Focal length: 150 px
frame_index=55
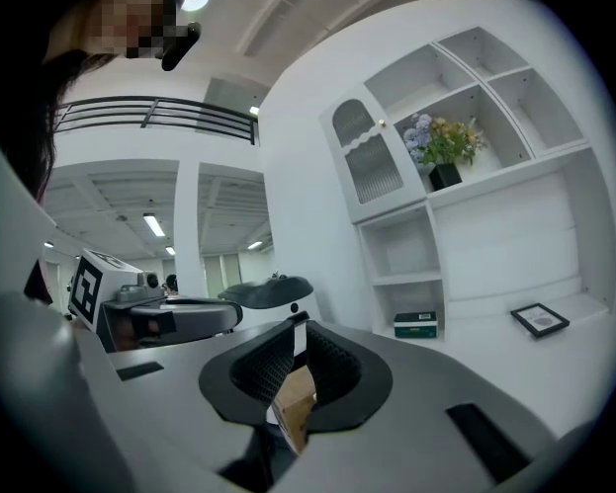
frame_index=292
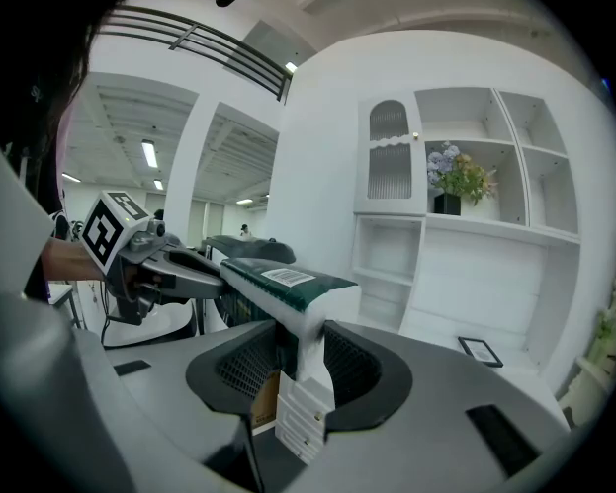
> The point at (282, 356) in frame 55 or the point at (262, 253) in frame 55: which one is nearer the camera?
the point at (282, 356) in frame 55
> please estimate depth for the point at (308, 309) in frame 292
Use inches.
3.6 inches
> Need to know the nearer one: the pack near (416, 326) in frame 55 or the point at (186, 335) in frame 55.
the point at (186, 335) in frame 55
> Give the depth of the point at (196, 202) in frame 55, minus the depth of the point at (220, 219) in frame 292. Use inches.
-173.3 inches
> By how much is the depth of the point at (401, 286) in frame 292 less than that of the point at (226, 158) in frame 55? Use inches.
28.0 inches
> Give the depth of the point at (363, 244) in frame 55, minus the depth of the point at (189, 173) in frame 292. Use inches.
-13.8 inches
